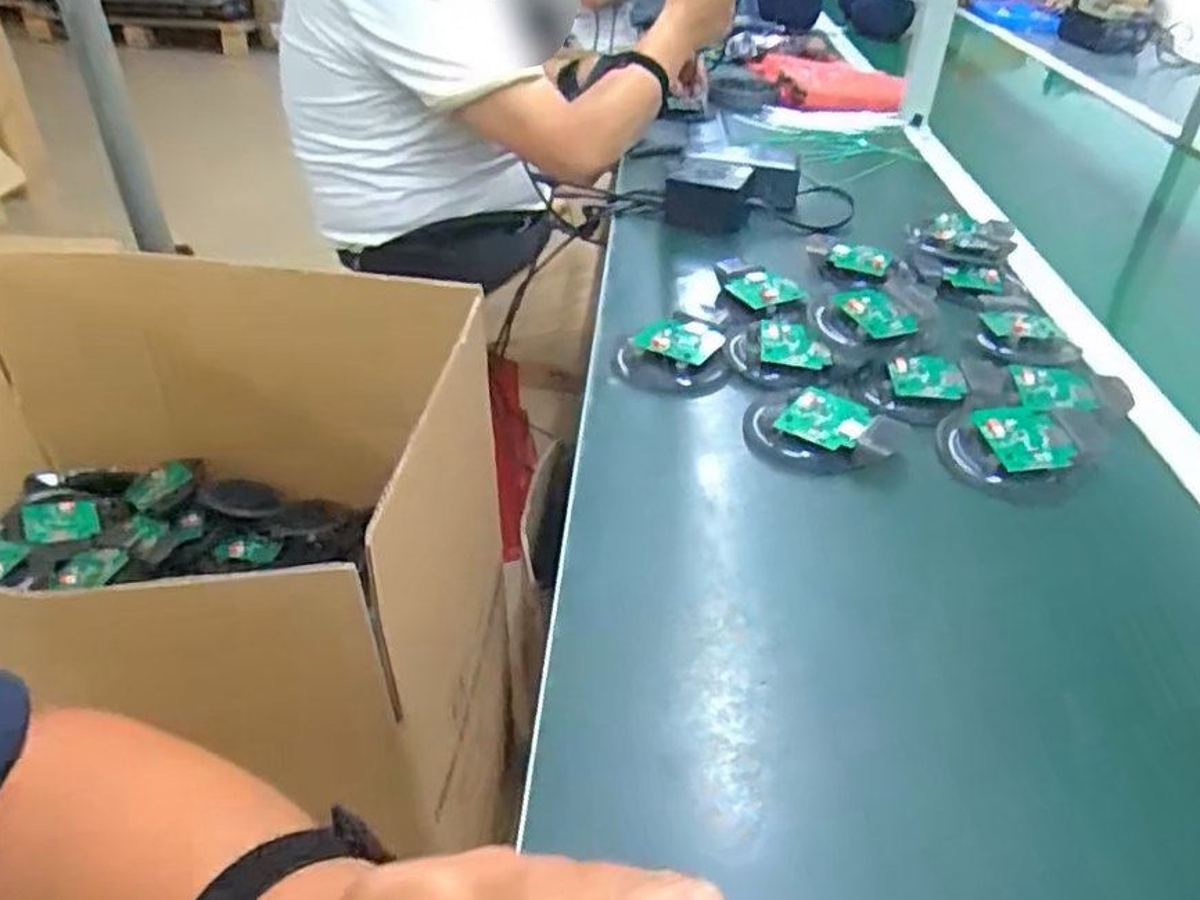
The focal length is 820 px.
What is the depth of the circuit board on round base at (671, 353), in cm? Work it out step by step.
Opposite edges: (614, 359), (726, 360)
Physical span ≈ 8.6 cm
Span in the image = √((726 − 614)² + (360 − 359)²) = 112 px
Depth = focal length × physical span ÷ span in the image = 820 × 8.6 ÷ 112 = 63.0 cm
